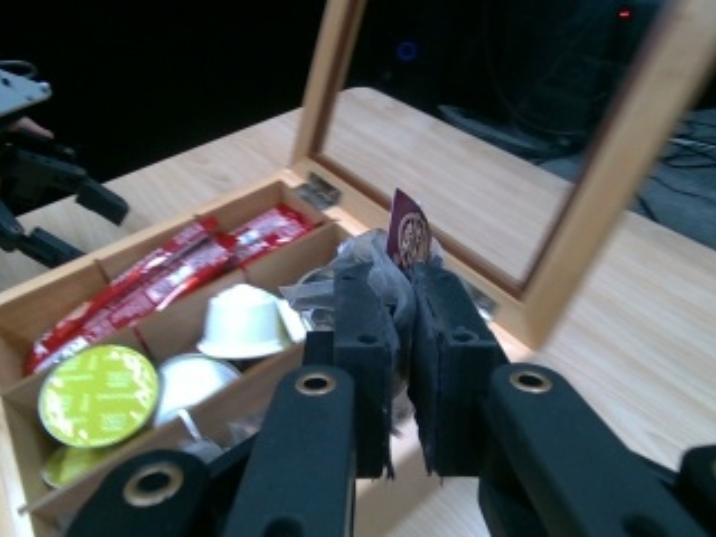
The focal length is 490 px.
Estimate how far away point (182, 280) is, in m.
0.297
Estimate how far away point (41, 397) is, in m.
0.234
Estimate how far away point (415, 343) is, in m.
0.094
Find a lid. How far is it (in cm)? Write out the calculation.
Position in the image: (99, 394)
Endpoints: (41, 396), (157, 396)
Span in the image = 157 - 41 = 116 px
Real span ≈ 5.4 cm
Depth = focal length × real span / span in the image = 490 × 5.4 / 116 = 22.8 cm
